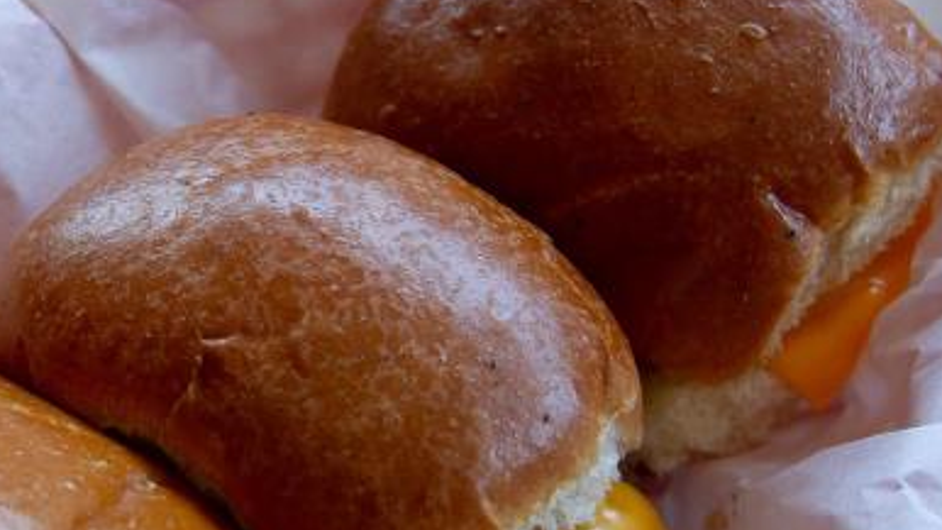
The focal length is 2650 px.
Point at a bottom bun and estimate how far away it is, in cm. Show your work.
Location: (711, 416)
Endpoints: (643, 435), (804, 399)
Size in pixels = √((804 - 643)² + (435 - 399)²) = 165 px
Real size ≈ 2.0 cm
Depth = focal length × real size / size in pixels = 2650 × 2.0 / 165 = 32.1 cm
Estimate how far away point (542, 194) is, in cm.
30.8
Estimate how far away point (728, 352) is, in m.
0.304
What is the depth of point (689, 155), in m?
0.301
